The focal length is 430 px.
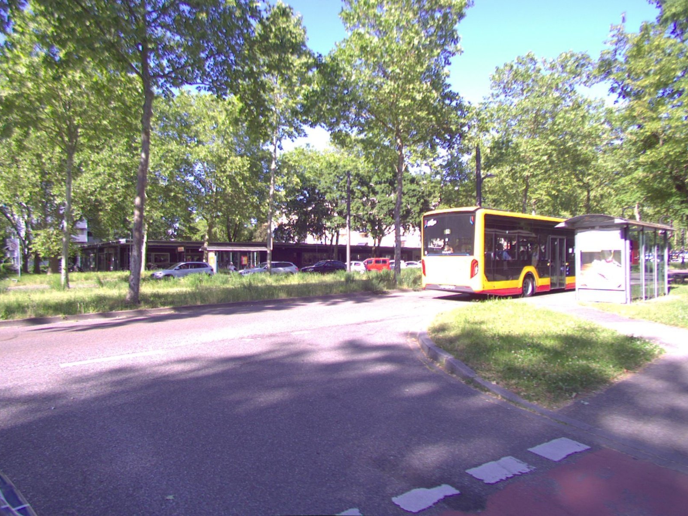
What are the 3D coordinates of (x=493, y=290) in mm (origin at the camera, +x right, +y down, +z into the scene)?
(5110, 1057, 14942)

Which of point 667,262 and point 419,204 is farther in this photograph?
point 419,204

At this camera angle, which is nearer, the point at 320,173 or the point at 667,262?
the point at 667,262

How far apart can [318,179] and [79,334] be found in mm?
47395

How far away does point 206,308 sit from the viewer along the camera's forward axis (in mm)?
13297

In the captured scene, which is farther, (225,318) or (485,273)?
(485,273)

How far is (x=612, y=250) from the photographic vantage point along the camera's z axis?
13.5 meters

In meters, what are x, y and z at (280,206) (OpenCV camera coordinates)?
(-6.71, -5.26, 44.68)

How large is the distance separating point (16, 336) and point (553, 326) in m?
11.1

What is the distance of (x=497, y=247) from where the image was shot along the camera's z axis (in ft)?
51.6

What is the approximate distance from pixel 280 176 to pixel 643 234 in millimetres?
36673

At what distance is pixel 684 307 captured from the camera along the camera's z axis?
11.8m

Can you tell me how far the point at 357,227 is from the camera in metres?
50.5

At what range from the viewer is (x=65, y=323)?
1075cm

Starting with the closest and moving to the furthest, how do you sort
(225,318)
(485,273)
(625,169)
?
(225,318), (485,273), (625,169)

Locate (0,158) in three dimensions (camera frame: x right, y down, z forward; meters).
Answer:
(-32.57, -9.19, 39.32)

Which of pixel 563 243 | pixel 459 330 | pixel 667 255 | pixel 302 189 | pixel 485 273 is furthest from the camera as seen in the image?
pixel 302 189

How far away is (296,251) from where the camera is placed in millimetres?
64904

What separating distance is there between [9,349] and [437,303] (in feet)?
40.3

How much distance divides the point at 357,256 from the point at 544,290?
57495 mm

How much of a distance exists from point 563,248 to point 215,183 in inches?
1242

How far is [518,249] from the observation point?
1770cm

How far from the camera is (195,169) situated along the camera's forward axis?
41598mm
